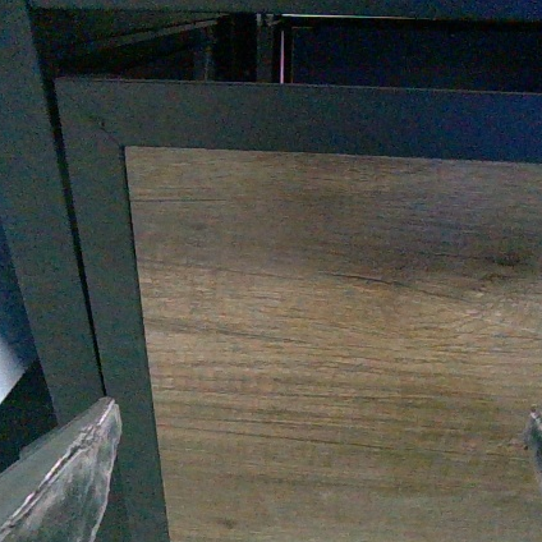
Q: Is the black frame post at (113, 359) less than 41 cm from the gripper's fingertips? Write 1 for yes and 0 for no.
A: 1
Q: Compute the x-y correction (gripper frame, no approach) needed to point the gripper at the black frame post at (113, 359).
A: left by 9.4 cm, down by 8.5 cm
